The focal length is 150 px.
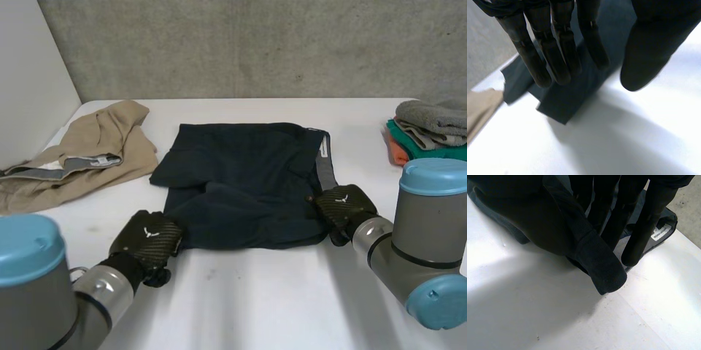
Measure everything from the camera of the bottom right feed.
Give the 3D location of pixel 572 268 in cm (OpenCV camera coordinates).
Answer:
(-1.3, 0.6, 16.6)

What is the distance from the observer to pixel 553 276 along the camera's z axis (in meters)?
0.150

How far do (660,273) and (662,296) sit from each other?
0.177 ft

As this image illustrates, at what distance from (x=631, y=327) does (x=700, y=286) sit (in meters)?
0.247

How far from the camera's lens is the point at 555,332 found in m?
0.117

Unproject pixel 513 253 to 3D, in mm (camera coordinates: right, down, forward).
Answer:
(-69, -9, 145)

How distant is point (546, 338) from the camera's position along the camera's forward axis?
0.364 feet

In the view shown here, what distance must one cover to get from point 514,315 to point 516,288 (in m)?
0.022

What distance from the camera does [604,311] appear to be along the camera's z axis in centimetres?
15.1

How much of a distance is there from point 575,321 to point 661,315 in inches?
4.82

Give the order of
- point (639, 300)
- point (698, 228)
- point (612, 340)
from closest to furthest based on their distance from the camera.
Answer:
point (612, 340)
point (639, 300)
point (698, 228)

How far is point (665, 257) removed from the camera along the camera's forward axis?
12.35 inches

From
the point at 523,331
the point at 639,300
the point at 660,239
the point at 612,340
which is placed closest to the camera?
the point at 523,331

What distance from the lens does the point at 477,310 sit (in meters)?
0.106

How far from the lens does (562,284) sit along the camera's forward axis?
0.488 feet

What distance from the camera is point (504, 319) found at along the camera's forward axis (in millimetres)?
109

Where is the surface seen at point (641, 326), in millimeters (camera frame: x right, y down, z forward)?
(62, 70, 161)

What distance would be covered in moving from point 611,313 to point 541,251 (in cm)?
9.9

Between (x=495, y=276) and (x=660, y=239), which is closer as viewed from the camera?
(x=495, y=276)

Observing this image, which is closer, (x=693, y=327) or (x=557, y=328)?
(x=557, y=328)

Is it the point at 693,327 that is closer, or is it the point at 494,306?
the point at 494,306

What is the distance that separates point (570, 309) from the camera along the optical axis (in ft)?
0.444

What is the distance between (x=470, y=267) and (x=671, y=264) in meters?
0.331
